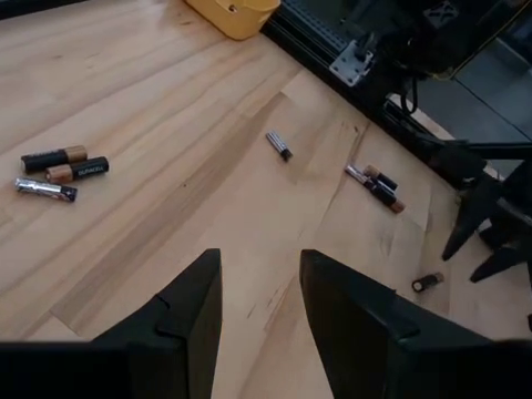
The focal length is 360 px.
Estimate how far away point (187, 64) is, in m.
0.454
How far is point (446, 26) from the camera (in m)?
0.472
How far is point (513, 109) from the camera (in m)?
3.519
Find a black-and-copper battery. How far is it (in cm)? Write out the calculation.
Position in the image: (38, 161)
Edge pixels: (23, 165), (87, 153)
Apparent size = sqrt((87 - 23)**2 + (165 - 153)**2) = 65 px
Actual size ~ 4.9 cm
Distance from the camera = focal length * actual size / apparent size = 360 * 4.9 / 65 = 27.1 cm
